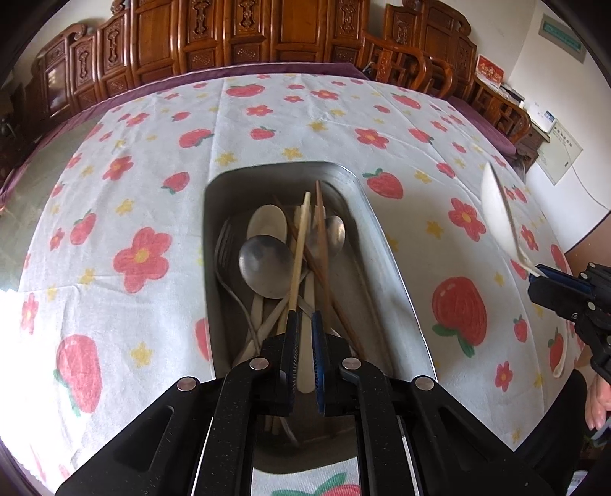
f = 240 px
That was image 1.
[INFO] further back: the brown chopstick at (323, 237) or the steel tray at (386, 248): the brown chopstick
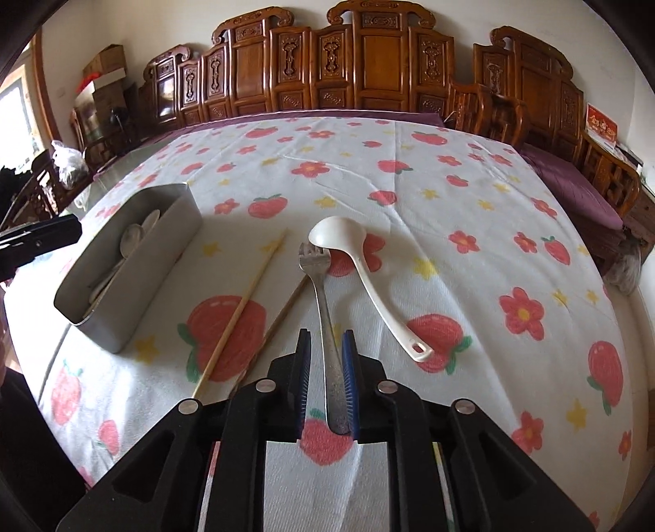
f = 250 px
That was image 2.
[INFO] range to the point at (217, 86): 107.0 centimeters
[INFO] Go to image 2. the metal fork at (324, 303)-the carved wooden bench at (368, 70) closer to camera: the metal fork
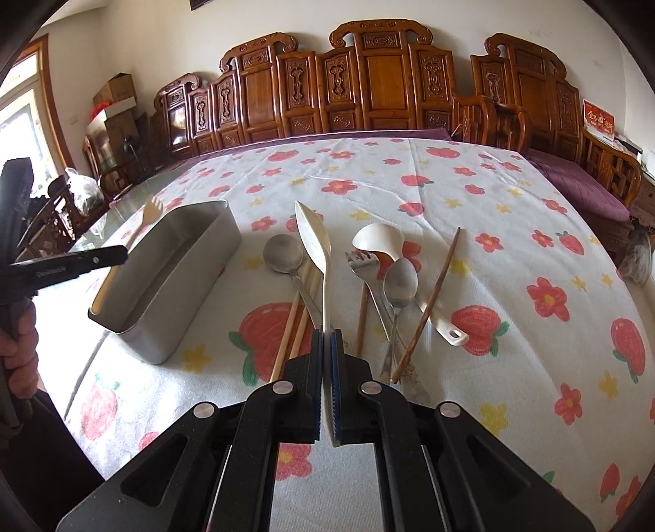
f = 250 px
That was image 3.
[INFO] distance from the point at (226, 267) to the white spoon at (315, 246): 16.7 centimeters
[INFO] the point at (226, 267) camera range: 28.1 centimeters
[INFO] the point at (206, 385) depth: 17.5 centimeters
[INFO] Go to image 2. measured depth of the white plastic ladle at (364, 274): 20.7 centimeters
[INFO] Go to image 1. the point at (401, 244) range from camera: 22.3 centimeters
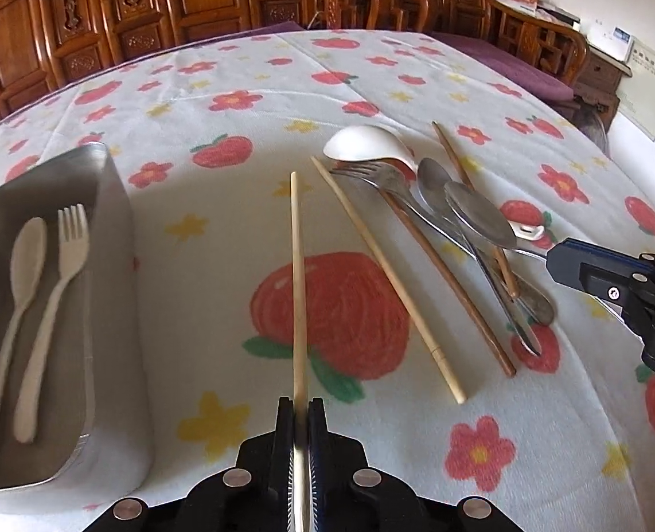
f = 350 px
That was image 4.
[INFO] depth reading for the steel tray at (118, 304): 14.1 centimeters
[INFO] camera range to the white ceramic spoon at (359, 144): 24.2 centimeters
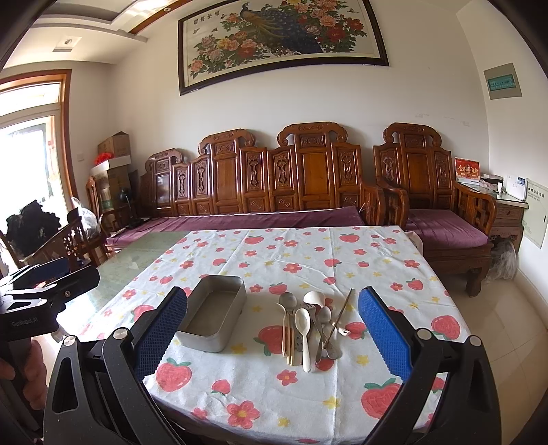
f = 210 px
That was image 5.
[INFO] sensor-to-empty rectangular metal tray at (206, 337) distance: 34.5 centimeters
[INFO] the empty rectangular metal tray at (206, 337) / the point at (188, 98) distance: 195.5 centimeters
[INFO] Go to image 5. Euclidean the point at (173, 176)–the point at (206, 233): 112.0 centimeters
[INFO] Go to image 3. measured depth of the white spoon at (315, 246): 15.6 centimeters
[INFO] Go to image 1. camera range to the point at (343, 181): 19.2 centimeters
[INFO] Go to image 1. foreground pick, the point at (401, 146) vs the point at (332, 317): the point at (332, 317)
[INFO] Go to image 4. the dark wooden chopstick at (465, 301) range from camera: 17.9 centimeters
